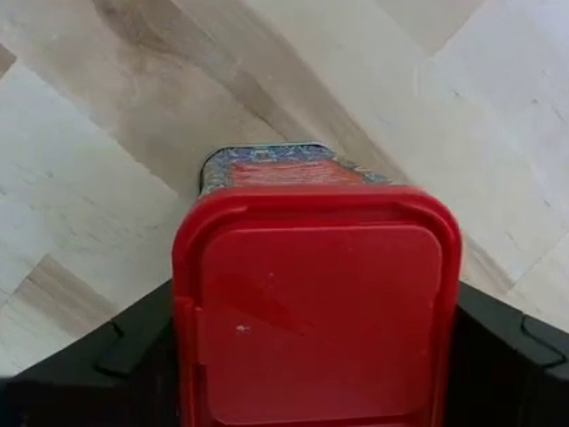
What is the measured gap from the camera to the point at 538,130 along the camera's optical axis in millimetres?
156

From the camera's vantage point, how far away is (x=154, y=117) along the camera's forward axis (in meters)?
0.140

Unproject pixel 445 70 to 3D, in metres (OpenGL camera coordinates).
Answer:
(0.053, 0.047, -0.148)

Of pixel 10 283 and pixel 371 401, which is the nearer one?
pixel 371 401

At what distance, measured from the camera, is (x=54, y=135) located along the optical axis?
137 mm

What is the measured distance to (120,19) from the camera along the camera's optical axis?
13.3 cm

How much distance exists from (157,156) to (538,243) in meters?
0.138

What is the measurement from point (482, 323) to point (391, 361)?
0.052 ft

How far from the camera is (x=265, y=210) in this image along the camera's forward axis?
70mm

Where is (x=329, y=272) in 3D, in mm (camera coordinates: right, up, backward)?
(7, -9, -71)

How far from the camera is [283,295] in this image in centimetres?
7.1

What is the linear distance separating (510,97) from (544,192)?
37 millimetres

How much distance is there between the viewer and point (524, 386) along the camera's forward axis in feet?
0.207

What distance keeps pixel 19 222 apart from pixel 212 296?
0.340 feet

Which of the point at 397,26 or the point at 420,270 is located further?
the point at 397,26

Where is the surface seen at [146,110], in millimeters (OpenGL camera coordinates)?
(-43, 32, -139)

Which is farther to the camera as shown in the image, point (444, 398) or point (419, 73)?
point (419, 73)

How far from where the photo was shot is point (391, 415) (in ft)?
0.260

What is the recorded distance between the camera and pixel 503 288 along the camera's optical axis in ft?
0.550

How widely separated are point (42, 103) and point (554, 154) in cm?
17.2
